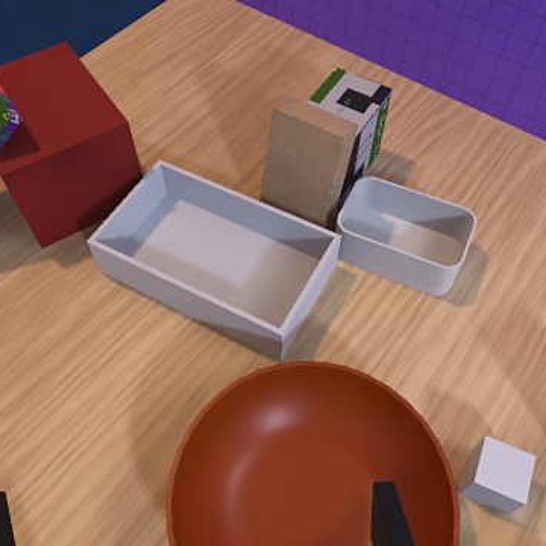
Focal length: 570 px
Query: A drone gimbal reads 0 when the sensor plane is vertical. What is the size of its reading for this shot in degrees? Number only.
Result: 57
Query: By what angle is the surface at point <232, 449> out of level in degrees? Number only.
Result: 39
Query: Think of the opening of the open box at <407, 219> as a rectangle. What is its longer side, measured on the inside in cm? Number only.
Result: 9
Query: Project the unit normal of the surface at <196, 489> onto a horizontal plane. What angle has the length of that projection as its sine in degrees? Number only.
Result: 51
